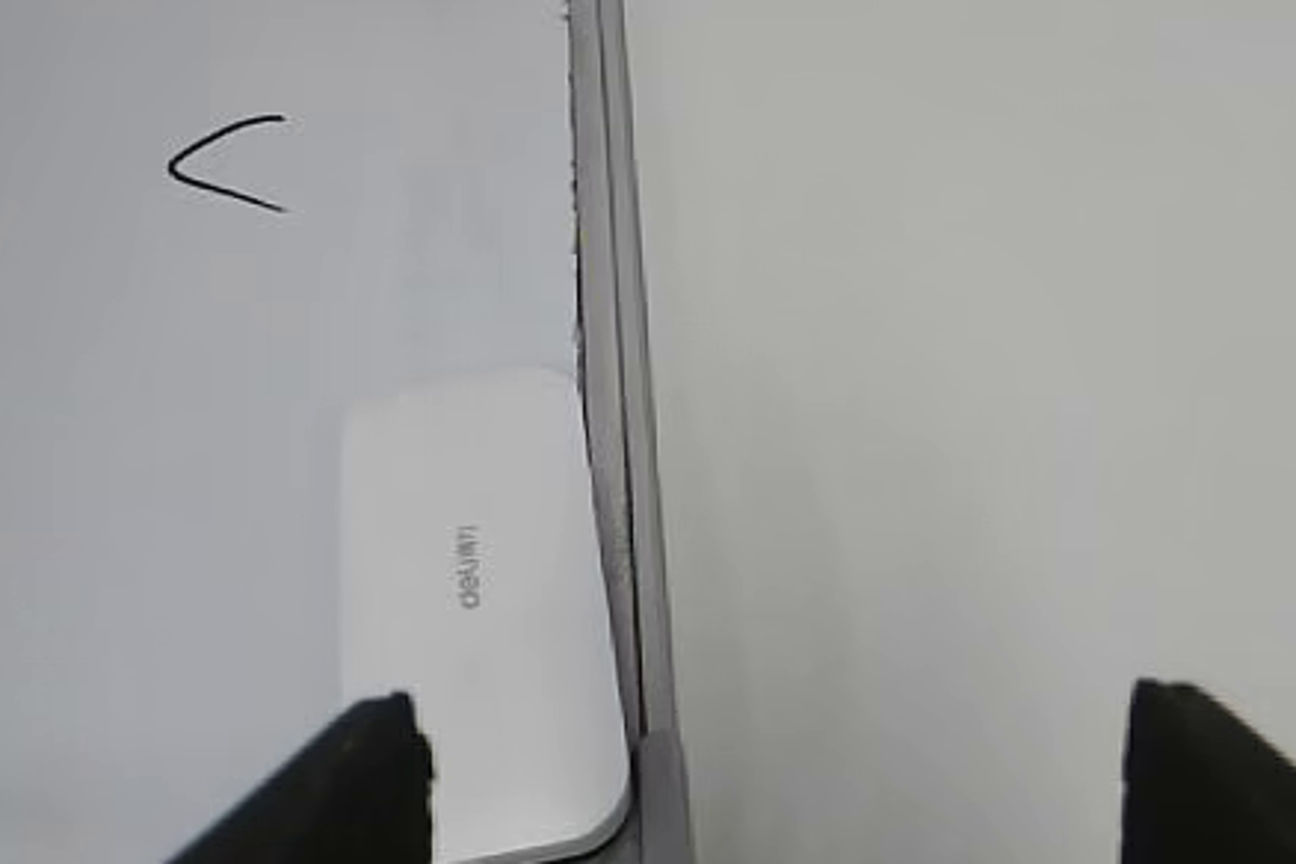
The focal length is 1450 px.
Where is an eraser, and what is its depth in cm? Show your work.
Pixel: (486, 622)
Edge pixels: (340, 644), (604, 607)
Size in the image = √((604 − 340)² + (644 − 607)²) = 267 px
Real size ≈ 6.1 cm
Depth = focal length × real size ÷ size in the image = 1450 × 6.1 ÷ 267 = 33.1 cm
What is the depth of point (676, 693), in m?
0.358
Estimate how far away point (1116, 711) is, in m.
0.356
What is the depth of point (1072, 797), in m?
0.343
